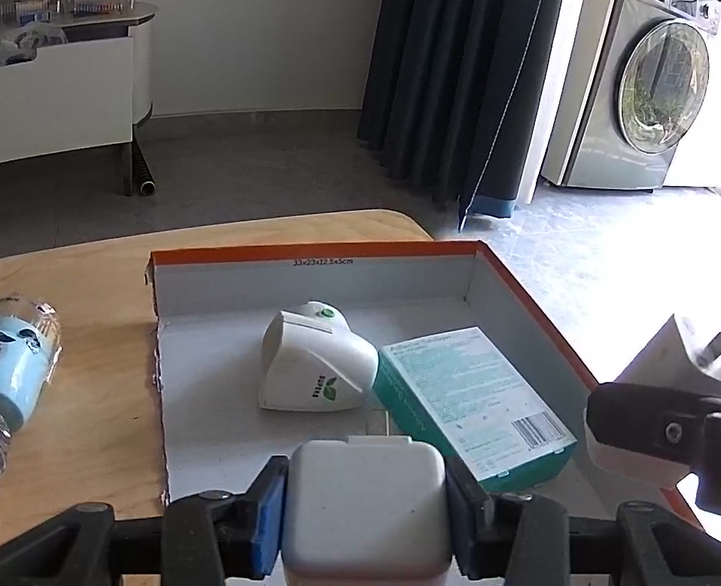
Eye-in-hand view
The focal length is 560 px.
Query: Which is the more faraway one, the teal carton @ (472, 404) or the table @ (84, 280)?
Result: The table is deeper.
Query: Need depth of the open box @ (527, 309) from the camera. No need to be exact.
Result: Somewhere near 34 centimetres.
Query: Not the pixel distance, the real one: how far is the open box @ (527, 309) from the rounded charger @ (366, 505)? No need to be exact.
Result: That's roughly 25 centimetres.
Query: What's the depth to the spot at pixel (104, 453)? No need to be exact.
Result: The spot at pixel (104, 453) sits about 26 centimetres away.
